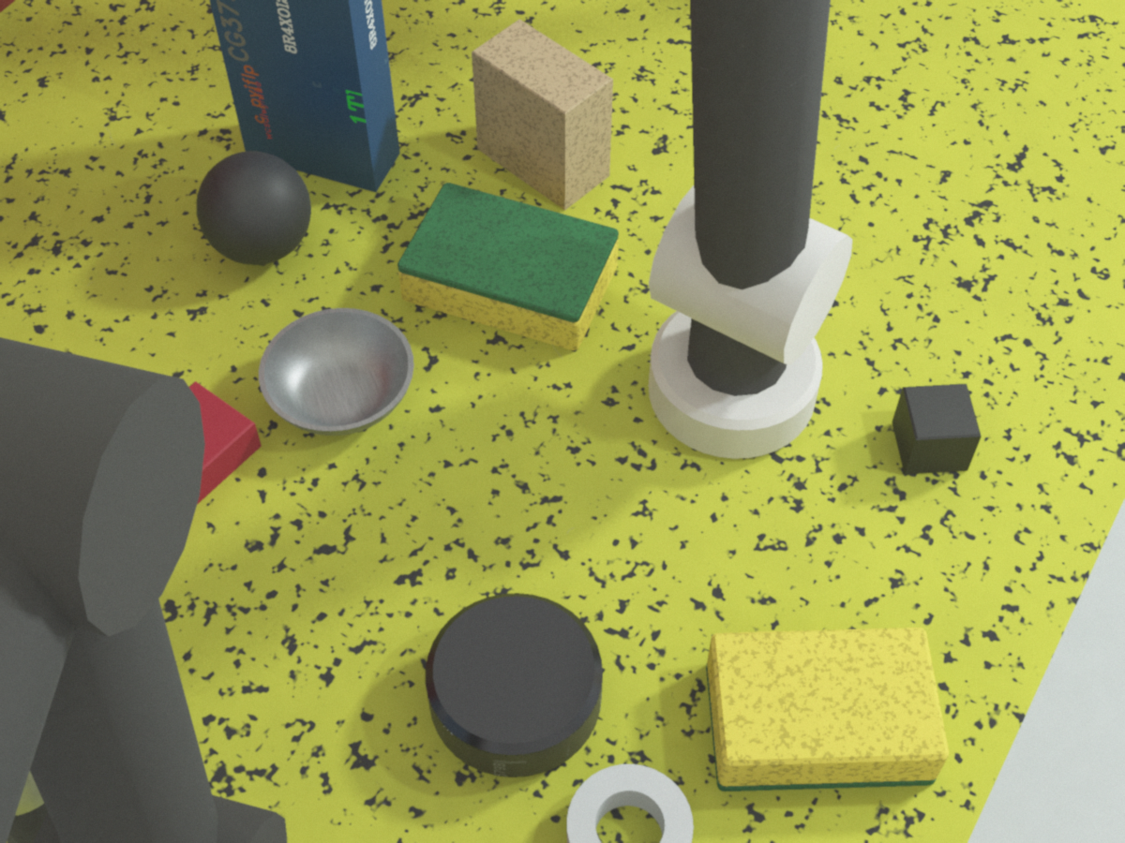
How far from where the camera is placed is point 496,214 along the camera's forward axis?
2.927ft

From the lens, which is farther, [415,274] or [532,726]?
[415,274]

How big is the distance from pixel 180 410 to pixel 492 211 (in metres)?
0.555

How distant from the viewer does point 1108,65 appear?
1015 mm

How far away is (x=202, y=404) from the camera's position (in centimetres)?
82.3

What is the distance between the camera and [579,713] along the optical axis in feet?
2.319

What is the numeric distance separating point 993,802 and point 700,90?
953 mm

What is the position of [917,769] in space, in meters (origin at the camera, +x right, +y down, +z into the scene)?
(0.165, 0.162, 0.705)

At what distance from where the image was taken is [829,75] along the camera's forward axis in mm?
1009

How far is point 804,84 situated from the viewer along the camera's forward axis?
609 millimetres

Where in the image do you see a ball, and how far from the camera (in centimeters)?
[253, 208], 86.1 centimeters

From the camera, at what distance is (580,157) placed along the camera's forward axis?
91.4 cm

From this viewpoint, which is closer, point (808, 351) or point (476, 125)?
point (808, 351)

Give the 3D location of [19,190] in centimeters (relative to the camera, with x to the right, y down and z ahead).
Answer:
(-34.1, -14.5, 94.8)

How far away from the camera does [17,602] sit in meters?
0.320

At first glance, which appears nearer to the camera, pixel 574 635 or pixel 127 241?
pixel 574 635

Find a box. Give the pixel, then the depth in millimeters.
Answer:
(543, 113), 888 millimeters

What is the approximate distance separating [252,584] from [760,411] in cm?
28.2

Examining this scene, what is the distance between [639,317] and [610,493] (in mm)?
124
